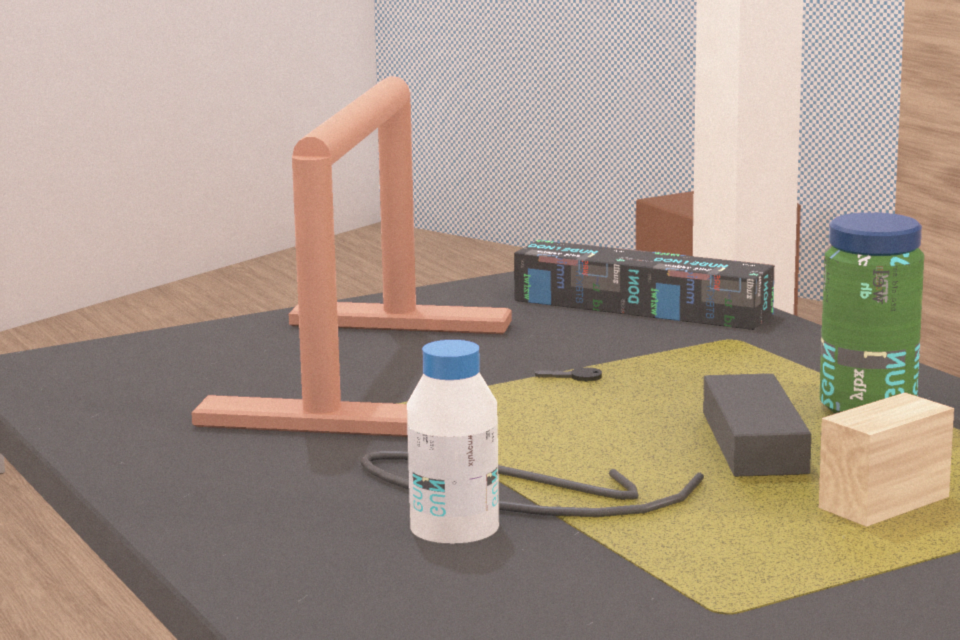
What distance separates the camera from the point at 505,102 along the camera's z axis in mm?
5263

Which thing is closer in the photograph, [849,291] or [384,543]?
[384,543]

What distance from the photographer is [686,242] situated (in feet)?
13.890

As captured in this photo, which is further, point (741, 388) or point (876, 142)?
point (876, 142)

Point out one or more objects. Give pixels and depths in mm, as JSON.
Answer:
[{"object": "block", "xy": [756, 425], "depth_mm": 1124}]

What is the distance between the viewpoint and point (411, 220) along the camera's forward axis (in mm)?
1394

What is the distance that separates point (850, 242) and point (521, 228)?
4.159 m

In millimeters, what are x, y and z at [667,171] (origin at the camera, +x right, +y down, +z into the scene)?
(481, -381, 4980)

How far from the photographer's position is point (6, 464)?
3.772m

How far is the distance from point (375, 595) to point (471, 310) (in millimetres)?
467

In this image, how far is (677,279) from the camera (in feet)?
4.646

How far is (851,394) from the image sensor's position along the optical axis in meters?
1.199

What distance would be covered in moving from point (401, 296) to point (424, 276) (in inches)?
144.15

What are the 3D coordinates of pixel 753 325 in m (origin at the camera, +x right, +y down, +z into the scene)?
(0.197, 0.004, 1.398)

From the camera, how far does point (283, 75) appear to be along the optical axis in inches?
206.51

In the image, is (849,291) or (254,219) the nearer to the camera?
(849,291)

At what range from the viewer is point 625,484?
43.27 inches

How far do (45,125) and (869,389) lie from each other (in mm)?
3715
